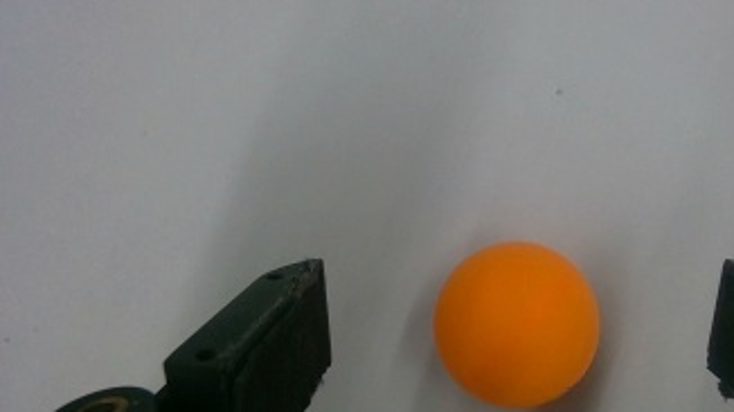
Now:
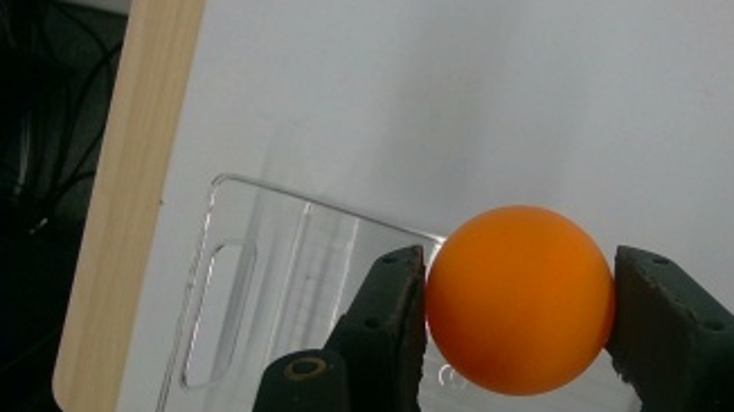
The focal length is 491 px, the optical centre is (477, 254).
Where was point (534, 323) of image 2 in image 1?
moved
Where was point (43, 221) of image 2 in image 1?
out of view
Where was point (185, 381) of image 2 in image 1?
out of view
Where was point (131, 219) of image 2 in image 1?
out of view
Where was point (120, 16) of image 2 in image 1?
out of view
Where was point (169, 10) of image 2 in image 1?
out of view
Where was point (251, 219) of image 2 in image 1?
out of view
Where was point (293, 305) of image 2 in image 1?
out of view
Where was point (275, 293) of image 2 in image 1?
out of view
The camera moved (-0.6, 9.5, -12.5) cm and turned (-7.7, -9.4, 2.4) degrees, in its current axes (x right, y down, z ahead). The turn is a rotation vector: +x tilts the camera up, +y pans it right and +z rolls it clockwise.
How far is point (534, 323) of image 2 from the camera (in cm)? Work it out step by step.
Same point in image 1: it moved, so can't triangulate
Depth by eye ≈ 8.3 cm
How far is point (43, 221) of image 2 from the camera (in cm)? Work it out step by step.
Same point in image 1: out of view, so can't triangulate
Depth by eye ≈ 139.2 cm
